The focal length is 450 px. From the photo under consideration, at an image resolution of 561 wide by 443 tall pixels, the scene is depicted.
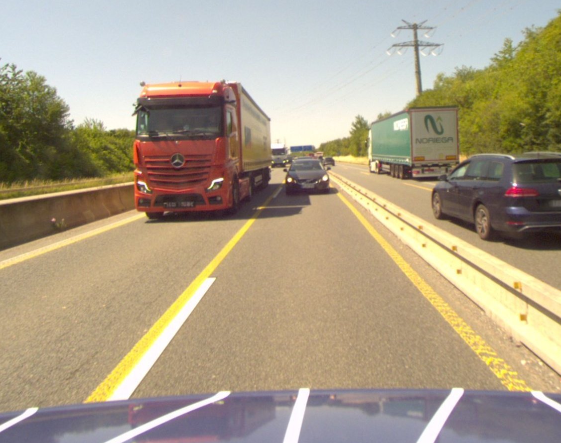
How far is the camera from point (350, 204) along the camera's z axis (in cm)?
1504

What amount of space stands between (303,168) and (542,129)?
524 inches

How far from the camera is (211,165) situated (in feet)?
38.1

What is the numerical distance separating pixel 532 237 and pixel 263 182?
647 inches

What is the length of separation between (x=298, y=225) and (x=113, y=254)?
419cm

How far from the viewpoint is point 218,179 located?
11.7 metres

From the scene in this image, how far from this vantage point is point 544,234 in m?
5.53

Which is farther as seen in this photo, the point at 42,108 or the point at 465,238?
the point at 42,108

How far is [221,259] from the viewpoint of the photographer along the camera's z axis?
7.83 metres

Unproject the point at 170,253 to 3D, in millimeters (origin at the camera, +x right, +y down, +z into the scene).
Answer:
(-1979, 540, 8556)

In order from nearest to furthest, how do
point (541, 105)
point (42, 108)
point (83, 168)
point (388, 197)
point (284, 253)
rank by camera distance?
1. point (284, 253)
2. point (388, 197)
3. point (541, 105)
4. point (42, 108)
5. point (83, 168)

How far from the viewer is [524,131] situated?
960 inches

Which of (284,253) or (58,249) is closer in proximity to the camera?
(284,253)

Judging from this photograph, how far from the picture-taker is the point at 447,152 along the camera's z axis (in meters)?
21.5

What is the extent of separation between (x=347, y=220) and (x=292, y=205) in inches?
159

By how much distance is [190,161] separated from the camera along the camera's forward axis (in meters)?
11.6

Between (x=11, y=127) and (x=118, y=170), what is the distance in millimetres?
20296

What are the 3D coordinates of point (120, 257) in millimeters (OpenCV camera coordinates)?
(-2835, 590, 8458)

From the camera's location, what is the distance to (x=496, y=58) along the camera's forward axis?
44253 mm

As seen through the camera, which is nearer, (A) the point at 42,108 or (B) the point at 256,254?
(B) the point at 256,254

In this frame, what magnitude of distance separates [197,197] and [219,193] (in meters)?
0.57

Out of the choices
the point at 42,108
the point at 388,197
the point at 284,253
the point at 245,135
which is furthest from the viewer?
the point at 42,108

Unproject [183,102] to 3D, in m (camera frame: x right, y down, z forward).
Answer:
(-2.50, -3.12, 11.60)
